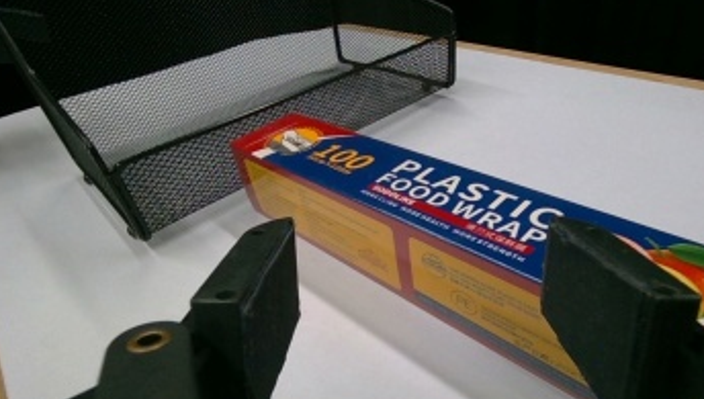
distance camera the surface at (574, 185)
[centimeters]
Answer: The depth is 28.5 centimeters.
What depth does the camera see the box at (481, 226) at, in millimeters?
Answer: The depth is 178 millimeters.
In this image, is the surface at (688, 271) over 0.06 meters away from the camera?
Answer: yep
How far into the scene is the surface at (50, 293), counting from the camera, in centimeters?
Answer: 26.6 centimeters.
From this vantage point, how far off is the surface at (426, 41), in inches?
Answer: Maybe 14.8 inches.
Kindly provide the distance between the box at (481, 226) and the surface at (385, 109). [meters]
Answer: My estimate is 0.220 meters.
